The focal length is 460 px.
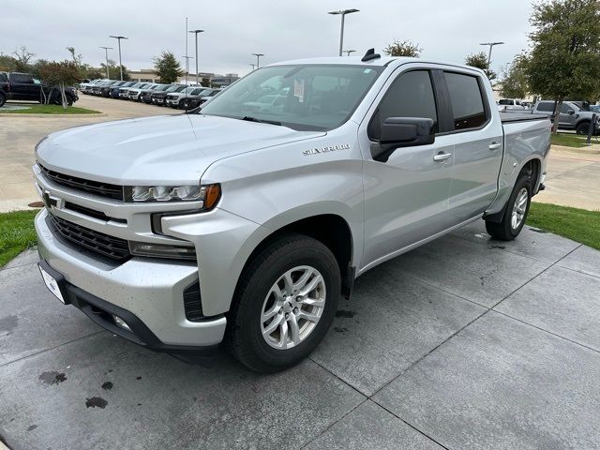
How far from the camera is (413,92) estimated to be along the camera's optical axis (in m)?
3.54

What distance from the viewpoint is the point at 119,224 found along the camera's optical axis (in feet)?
7.19

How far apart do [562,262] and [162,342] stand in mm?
4406

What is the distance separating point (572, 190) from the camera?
33.7ft

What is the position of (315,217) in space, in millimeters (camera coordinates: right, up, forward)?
(94, 43, 2793)

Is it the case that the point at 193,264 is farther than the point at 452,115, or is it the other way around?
the point at 452,115

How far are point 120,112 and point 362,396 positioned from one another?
80.9 feet

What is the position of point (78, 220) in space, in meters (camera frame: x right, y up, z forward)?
(-1.17, 0.02, 2.43)

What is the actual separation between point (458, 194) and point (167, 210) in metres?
2.76

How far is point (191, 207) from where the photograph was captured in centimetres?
211

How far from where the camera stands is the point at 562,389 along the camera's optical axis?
9.20 ft

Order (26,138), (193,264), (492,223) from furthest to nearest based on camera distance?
(26,138), (492,223), (193,264)

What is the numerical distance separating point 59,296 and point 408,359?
2162 mm

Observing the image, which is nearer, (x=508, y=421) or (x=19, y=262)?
(x=508, y=421)

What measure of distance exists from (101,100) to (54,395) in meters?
39.5

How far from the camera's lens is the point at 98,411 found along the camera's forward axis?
2.47 m

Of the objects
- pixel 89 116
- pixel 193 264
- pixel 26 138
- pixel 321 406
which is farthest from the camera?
pixel 89 116

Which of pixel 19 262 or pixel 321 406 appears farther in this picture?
pixel 19 262

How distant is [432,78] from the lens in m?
3.77

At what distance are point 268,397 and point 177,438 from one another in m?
0.55

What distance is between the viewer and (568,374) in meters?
2.96

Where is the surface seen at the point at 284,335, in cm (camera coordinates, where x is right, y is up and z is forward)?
(-9, -65, 271)

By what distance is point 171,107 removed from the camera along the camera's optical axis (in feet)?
103
